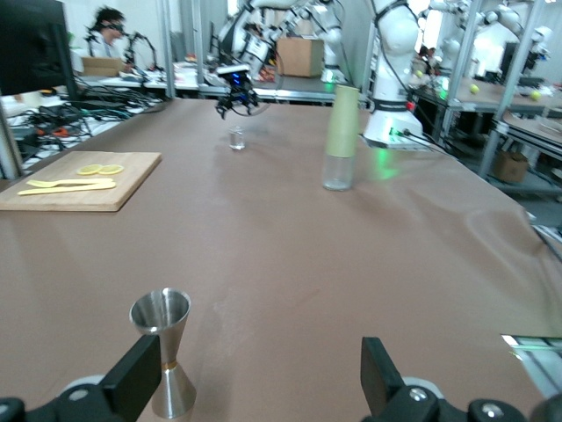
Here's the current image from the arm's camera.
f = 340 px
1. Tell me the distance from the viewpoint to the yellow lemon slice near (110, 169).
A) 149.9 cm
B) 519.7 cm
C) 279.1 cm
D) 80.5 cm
D
